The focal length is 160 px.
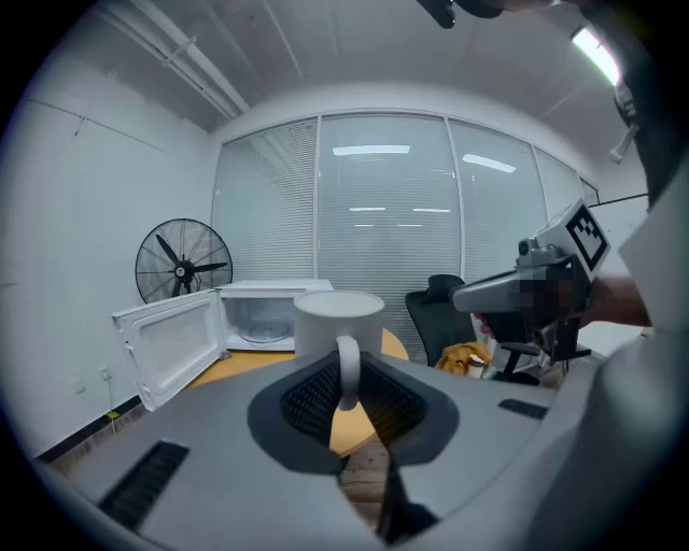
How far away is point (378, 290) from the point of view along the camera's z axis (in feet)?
3.761

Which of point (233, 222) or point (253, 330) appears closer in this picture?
point (253, 330)

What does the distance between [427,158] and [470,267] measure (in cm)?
90.2

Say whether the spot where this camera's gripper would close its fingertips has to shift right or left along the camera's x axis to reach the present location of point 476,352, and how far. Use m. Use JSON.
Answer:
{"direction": "right", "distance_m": 0.725}

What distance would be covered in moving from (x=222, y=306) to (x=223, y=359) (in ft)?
0.656

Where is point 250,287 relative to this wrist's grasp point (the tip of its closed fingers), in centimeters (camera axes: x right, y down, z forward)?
(-35.0, -0.7, 42.1)

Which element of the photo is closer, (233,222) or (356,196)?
(356,196)

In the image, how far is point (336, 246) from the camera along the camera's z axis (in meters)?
1.160

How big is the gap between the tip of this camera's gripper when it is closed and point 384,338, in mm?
685

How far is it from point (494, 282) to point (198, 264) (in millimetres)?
1556

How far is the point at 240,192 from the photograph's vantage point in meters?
1.223

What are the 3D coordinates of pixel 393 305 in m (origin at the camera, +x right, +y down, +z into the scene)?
(0.343, 0.220, 1.141)

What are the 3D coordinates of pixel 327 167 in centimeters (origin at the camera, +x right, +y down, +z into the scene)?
(-14.2, -83.6, 112.2)

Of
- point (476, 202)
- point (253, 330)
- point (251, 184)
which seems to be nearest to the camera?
point (253, 330)

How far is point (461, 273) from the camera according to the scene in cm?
106.0

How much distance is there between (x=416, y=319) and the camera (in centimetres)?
89.7

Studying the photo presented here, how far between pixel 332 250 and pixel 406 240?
1.758 feet

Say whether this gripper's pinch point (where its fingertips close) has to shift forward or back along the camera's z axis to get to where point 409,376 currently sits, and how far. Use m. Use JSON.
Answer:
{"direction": "back", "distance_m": 0.042}

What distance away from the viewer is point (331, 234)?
1158 millimetres

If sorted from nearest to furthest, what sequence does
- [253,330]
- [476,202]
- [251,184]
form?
1. [253,330]
2. [476,202]
3. [251,184]

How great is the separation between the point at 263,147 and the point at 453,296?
1.792m

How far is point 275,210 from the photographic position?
1.198 m

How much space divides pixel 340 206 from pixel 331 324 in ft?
3.783

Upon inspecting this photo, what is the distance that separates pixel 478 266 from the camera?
1.044m

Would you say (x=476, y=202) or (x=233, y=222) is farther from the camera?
(x=233, y=222)

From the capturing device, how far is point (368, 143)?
1071 millimetres

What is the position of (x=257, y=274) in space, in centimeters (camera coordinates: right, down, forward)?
(-73.4, 0.1, 125.5)
